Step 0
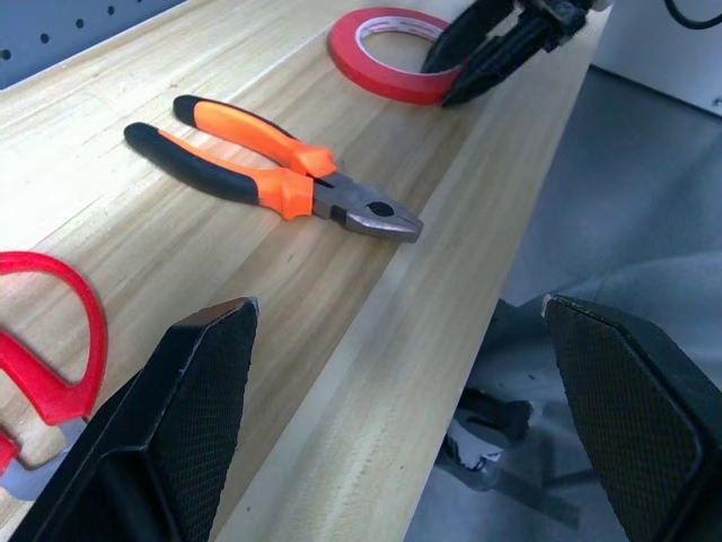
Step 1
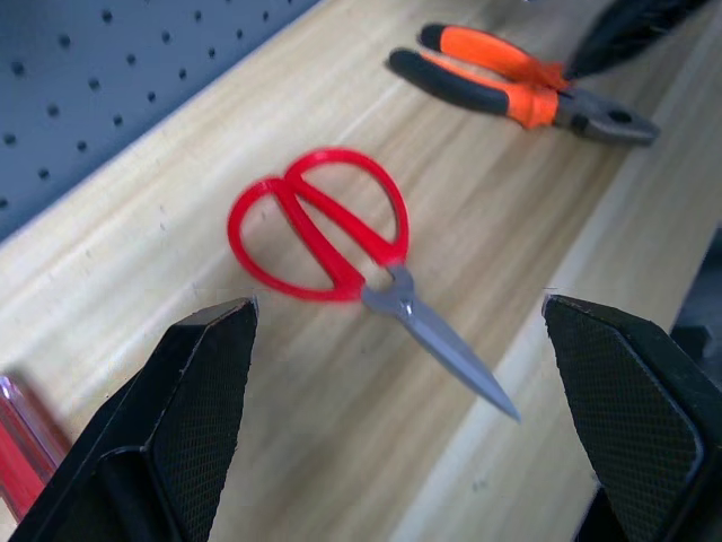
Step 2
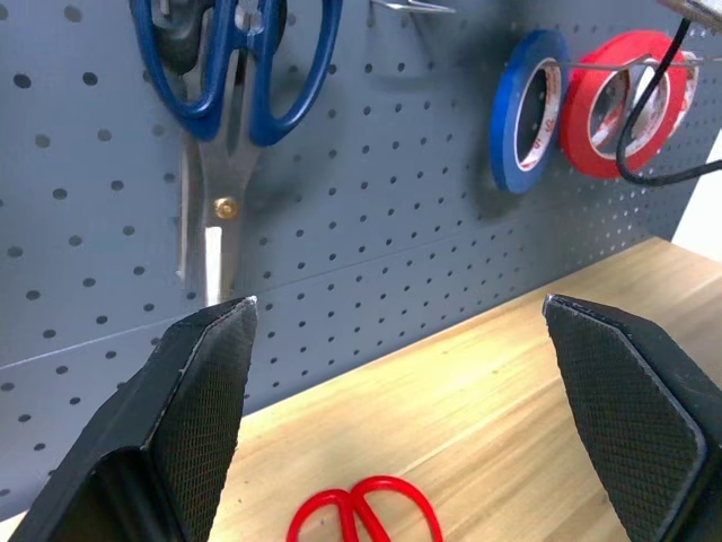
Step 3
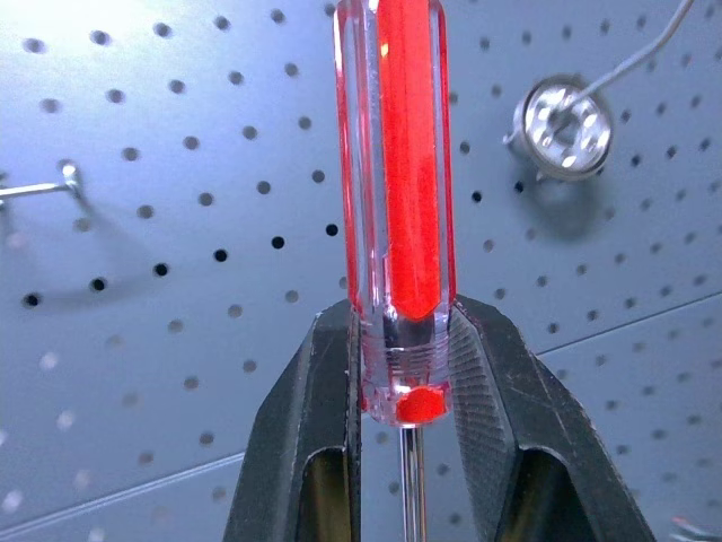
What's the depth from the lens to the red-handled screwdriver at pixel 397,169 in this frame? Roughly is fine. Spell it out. Nine centimetres
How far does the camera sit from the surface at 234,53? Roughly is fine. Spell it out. Twenty-one centimetres
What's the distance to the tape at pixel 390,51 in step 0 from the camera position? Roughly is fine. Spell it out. Thirty-three centimetres
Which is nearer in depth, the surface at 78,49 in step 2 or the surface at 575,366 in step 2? The surface at 575,366 in step 2
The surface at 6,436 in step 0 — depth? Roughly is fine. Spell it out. Fifteen centimetres
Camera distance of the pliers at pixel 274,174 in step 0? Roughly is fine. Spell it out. Twenty-two centimetres
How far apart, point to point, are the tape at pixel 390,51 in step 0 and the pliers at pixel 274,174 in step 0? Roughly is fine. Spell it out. Eighteen centimetres
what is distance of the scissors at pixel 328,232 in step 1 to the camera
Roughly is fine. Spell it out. Twenty-three centimetres
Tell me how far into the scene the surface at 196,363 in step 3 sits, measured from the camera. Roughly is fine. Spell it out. Twenty-one centimetres
